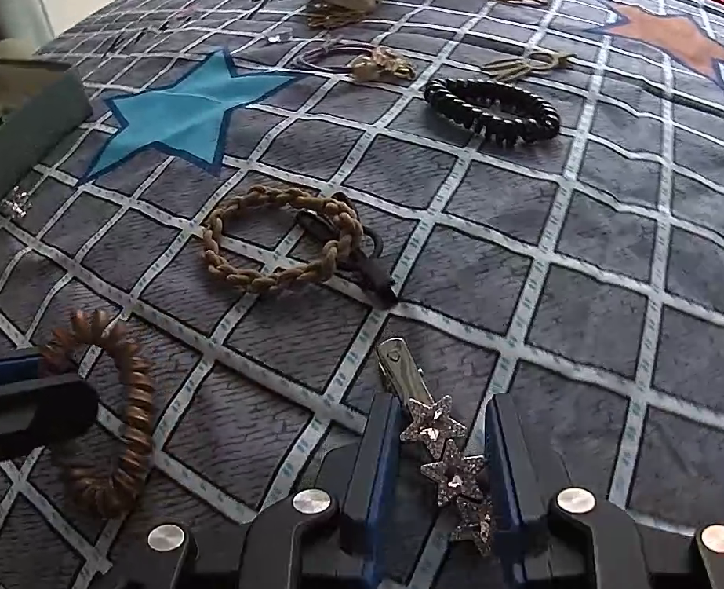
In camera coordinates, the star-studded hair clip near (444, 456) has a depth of 5 inches.
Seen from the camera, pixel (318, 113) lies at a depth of 9 inches.
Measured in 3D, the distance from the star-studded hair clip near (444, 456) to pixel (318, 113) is 7 inches.
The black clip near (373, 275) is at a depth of 6 inches.
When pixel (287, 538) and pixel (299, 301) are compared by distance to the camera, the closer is pixel (287, 538).
